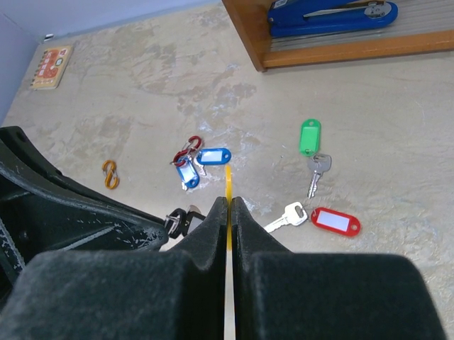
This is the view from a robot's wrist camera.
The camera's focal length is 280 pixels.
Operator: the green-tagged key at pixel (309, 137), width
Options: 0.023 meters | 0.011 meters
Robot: 0.023 meters
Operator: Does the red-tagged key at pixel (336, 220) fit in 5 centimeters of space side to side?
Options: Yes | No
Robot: Yes
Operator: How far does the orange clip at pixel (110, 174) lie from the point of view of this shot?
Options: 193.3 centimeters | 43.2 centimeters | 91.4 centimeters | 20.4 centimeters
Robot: 43.2 centimeters
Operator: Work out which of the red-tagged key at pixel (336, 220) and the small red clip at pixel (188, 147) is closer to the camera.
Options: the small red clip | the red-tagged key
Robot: the red-tagged key
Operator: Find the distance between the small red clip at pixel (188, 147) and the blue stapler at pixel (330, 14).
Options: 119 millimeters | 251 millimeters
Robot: 251 millimeters
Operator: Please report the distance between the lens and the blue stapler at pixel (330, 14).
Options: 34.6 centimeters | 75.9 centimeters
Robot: 34.6 centimeters
